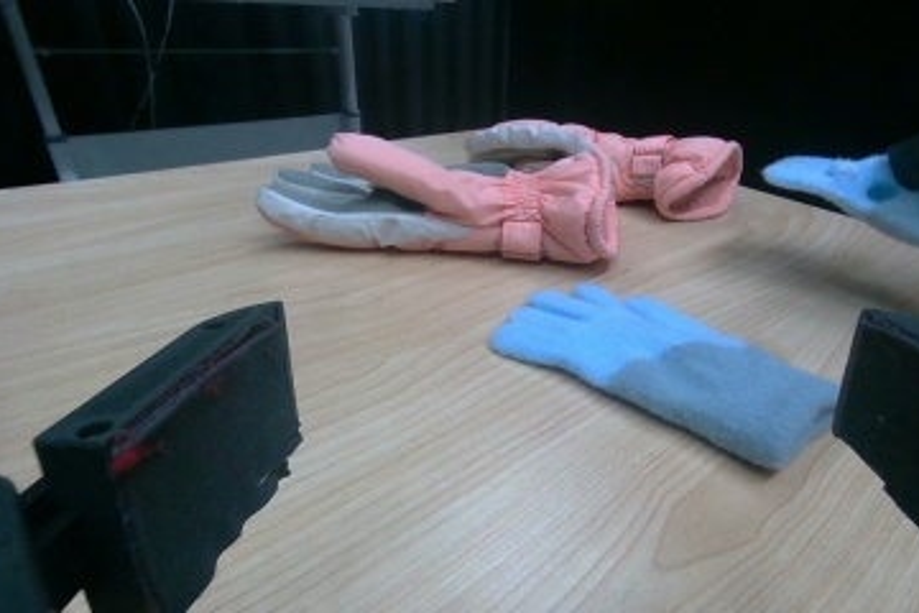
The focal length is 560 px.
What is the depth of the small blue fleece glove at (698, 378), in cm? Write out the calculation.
Real span ≈ 13.3 cm
Edge pixels: (526, 304), (824, 433)
Span in pixels = √((824 − 526)² + (433 − 304)²) = 325 px
Depth = focal length × real span / span in pixels = 560 × 13.3 / 325 = 22.9 cm
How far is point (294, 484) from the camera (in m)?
0.169
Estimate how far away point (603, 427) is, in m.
0.200
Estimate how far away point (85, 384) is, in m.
0.205
